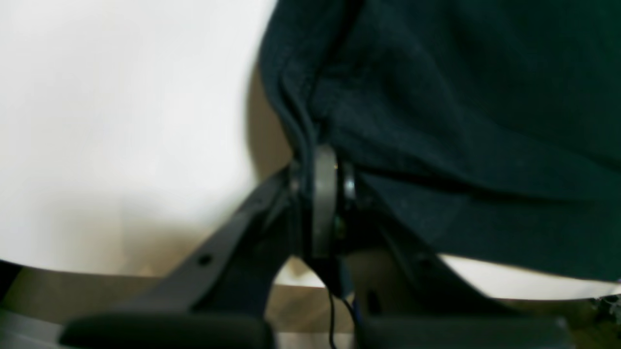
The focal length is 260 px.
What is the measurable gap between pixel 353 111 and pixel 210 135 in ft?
0.23

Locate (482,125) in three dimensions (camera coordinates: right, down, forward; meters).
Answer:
(0.094, -0.029, 0.149)

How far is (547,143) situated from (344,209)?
0.495 ft

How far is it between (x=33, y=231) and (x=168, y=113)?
9.7 cm

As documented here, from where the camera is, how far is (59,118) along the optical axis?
0.376 ft

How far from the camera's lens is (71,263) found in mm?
146

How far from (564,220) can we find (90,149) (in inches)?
11.28

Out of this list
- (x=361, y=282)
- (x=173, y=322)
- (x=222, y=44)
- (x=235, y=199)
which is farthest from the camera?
(x=235, y=199)

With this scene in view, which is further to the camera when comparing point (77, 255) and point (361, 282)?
point (77, 255)

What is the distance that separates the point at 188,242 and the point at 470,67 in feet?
0.60

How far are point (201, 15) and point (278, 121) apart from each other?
5.5cm

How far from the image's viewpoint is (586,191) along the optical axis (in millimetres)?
172

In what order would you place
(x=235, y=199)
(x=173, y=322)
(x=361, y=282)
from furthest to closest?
(x=235, y=199) > (x=361, y=282) > (x=173, y=322)

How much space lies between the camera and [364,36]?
11.3cm

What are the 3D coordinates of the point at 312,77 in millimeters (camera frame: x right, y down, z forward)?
(-2, -45, 118)

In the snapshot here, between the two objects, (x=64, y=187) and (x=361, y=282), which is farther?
(x=64, y=187)

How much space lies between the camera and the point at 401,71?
122mm

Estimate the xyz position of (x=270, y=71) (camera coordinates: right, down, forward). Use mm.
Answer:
(-19, -44, 111)

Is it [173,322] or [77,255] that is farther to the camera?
[77,255]

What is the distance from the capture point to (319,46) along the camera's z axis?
0.374 ft

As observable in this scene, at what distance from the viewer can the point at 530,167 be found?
0.16 metres

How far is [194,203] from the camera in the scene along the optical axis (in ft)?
0.48

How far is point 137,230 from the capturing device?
145mm
